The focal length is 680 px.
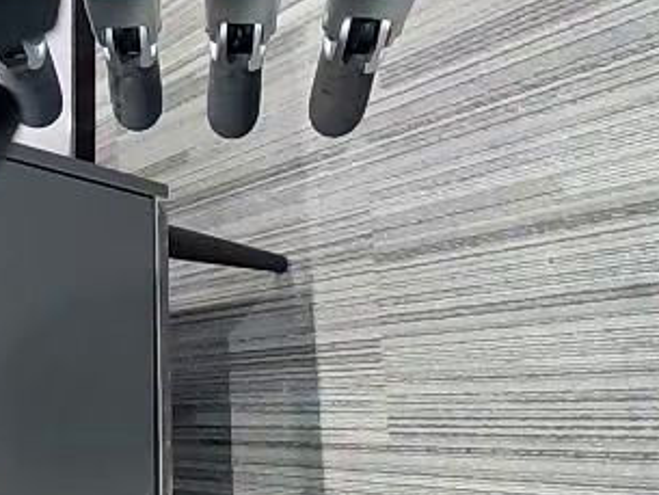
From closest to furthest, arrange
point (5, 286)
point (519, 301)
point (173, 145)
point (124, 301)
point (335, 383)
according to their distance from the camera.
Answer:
point (5, 286), point (124, 301), point (519, 301), point (335, 383), point (173, 145)

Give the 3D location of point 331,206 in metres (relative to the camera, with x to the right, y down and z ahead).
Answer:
(0.000, -0.049, 0.849)

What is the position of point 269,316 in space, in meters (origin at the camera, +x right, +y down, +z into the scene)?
(-0.078, 0.089, 0.878)

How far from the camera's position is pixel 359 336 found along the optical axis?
0.798m

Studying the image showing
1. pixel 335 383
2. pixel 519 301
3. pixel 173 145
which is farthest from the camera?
pixel 173 145

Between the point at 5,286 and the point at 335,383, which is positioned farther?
the point at 335,383

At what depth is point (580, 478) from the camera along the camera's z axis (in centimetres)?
65.1

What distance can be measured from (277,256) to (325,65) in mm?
708

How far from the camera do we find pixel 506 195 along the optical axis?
73.4cm

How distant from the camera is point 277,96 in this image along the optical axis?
3.029 feet

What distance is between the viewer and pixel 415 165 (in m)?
0.795

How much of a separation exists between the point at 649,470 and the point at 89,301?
487 millimetres

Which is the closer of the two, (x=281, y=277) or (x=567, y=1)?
(x=567, y=1)

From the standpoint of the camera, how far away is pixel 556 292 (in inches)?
27.25

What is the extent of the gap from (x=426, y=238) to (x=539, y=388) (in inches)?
7.34

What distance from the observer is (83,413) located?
1.772ft

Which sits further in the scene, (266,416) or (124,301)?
(266,416)

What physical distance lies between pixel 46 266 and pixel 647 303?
509mm

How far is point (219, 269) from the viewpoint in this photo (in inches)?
37.11

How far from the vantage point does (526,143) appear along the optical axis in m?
0.733

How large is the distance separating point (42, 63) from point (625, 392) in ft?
2.035

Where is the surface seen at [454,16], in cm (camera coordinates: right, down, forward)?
(12.7, -24.6, 79.7)

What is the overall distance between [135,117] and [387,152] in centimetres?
65.0
